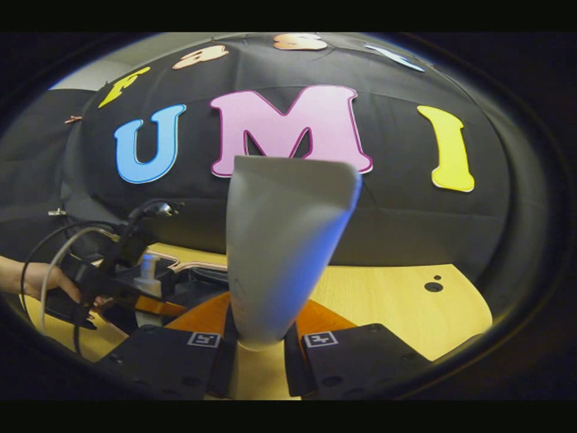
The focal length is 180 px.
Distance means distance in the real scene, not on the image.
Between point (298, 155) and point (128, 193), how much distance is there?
0.551 m

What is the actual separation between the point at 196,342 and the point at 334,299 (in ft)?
1.161

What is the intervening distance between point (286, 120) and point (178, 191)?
1.250 feet

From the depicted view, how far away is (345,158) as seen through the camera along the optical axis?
1.265ft

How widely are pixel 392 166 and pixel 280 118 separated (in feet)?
0.980

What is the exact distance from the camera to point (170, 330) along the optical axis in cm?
5.6

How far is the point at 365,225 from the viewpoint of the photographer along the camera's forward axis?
0.438 m

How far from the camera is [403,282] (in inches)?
14.55

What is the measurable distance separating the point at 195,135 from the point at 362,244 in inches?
22.25

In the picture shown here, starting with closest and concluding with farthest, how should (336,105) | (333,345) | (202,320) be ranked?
(333,345) → (202,320) → (336,105)

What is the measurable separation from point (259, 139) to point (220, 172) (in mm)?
141

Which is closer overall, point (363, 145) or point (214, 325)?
point (214, 325)

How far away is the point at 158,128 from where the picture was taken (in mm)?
370

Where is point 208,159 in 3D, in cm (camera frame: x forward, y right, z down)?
(42.8, -20.3, -17.7)

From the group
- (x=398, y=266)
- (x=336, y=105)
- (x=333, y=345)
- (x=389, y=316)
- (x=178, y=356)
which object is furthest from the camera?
(x=398, y=266)

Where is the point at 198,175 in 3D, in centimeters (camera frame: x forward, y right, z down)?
(44.7, -24.1, -13.5)

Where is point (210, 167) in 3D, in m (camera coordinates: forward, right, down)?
(0.435, -0.202, -0.153)

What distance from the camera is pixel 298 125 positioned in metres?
0.373

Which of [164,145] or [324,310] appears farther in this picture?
[164,145]

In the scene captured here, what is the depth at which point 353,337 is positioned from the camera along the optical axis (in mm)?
63

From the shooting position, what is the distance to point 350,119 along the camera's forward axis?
34.9 cm

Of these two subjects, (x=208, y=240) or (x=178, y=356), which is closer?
(x=178, y=356)

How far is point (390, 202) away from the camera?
0.407 metres
